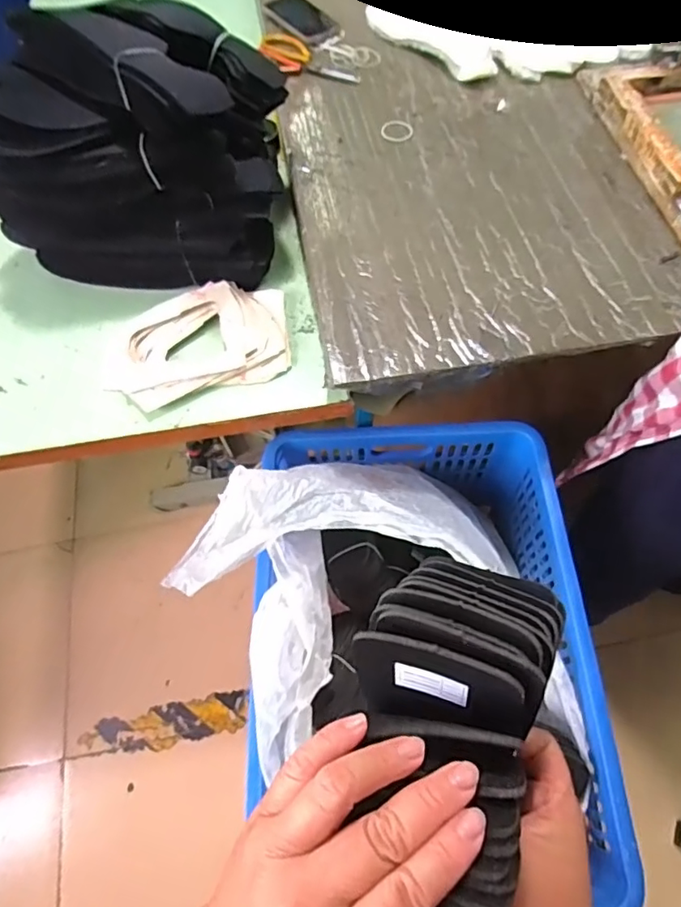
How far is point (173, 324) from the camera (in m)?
0.695
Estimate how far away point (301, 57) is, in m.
0.901
